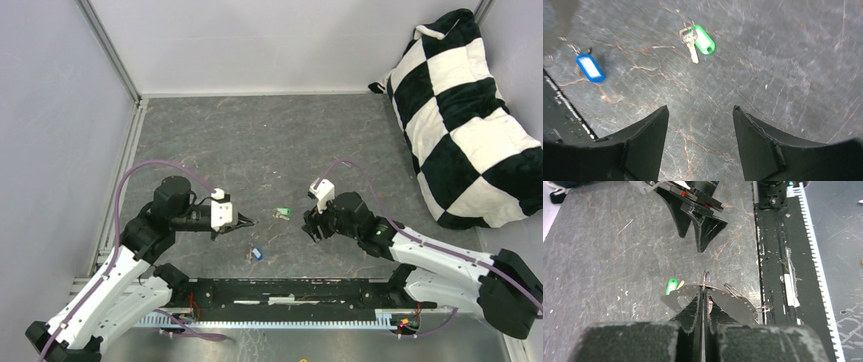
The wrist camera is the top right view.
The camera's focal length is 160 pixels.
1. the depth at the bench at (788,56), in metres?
The distance from the camera to the bench at (788,56) is 0.222 metres.
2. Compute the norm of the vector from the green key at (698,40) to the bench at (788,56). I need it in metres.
In the real scene, the green key at (698,40) and the bench at (788,56) are separated by 0.126 metres, point to point.
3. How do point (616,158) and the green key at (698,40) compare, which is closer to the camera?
From the camera's viewpoint, the closer of point (616,158) and the green key at (698,40) is point (616,158).
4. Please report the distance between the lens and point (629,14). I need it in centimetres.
In camera coordinates, point (629,14) has a depth of 24.9 centimetres.
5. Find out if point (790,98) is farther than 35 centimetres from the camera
no
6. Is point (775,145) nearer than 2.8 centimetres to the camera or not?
no
